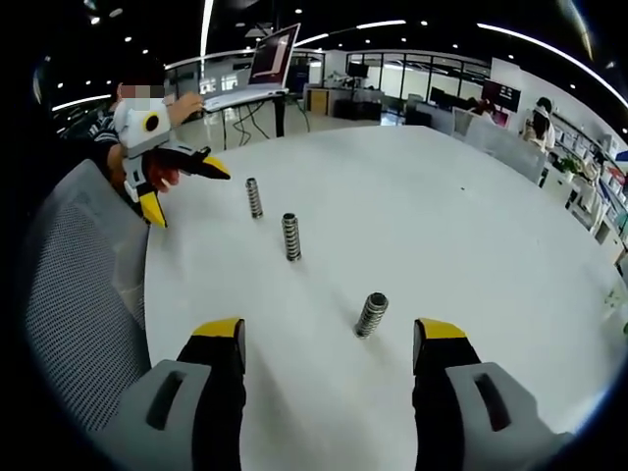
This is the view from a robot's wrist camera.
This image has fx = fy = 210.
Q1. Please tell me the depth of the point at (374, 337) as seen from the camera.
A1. 0.161 m

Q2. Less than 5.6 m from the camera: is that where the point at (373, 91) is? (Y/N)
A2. Y

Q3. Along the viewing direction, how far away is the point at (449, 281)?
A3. 0.203 m

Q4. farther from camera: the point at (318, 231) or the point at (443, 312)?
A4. The point at (318, 231)

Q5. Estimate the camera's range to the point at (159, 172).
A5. 0.239 m

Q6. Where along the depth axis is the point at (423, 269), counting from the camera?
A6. 0.218 m

